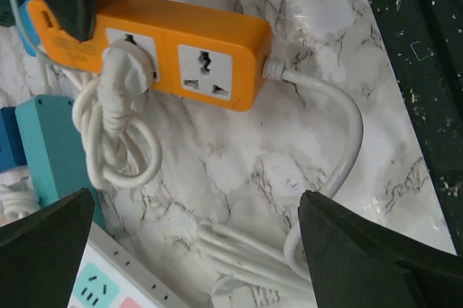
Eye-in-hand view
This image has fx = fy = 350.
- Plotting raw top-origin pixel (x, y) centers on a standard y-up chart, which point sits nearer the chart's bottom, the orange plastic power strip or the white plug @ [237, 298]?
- The orange plastic power strip.
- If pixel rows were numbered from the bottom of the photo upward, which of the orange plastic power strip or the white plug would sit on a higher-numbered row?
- The orange plastic power strip.
